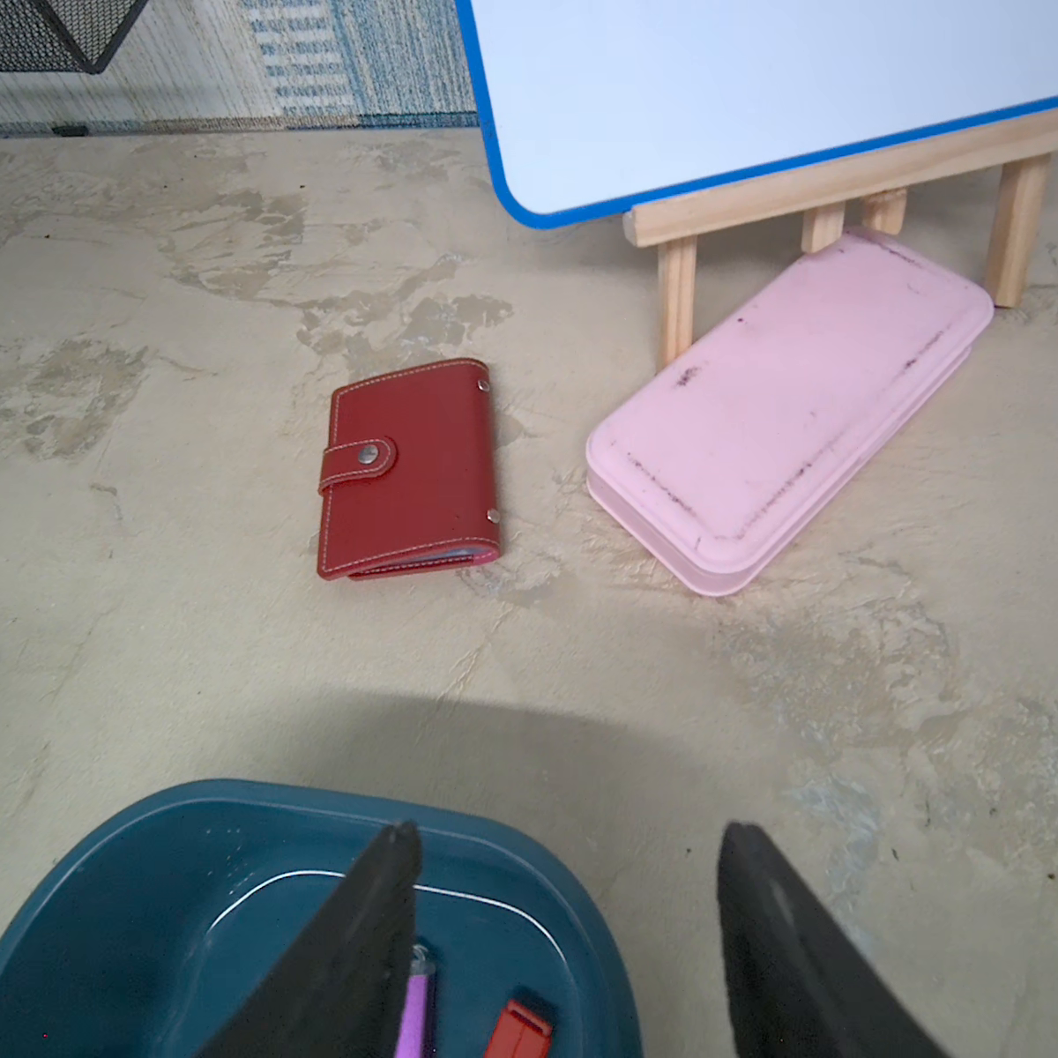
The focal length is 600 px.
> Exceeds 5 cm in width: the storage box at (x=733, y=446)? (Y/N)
Y.
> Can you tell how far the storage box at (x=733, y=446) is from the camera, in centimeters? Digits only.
25.2
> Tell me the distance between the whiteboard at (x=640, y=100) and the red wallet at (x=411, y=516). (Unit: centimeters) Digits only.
18.2
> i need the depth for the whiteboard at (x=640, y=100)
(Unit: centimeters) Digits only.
23.1
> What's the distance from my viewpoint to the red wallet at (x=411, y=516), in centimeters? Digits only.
26.3
